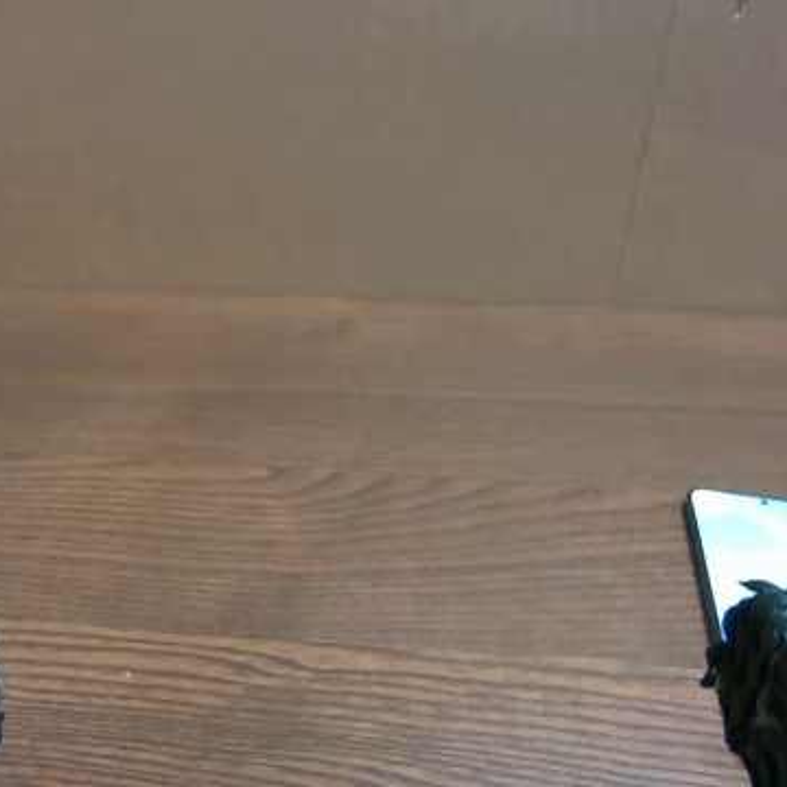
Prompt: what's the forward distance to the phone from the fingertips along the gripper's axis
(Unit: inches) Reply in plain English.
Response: 8.1 inches along the approach axis.

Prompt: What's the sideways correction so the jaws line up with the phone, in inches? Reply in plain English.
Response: 8.4 inches right to line up with the phone.

